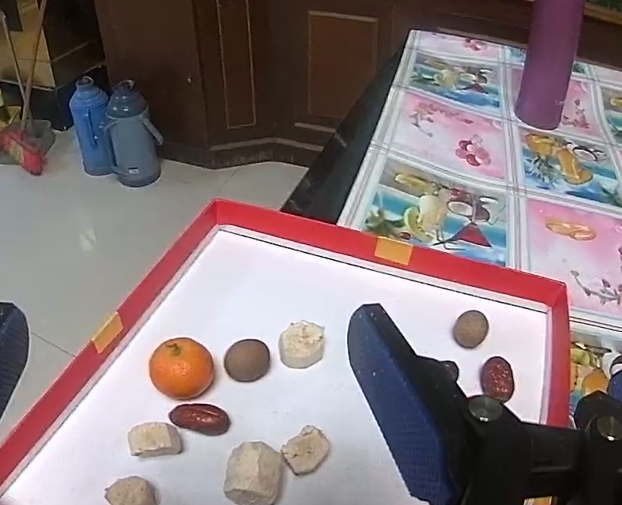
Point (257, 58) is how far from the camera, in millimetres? about 1510 mm
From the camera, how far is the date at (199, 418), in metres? about 0.235 m
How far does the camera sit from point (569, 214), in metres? about 0.416 m
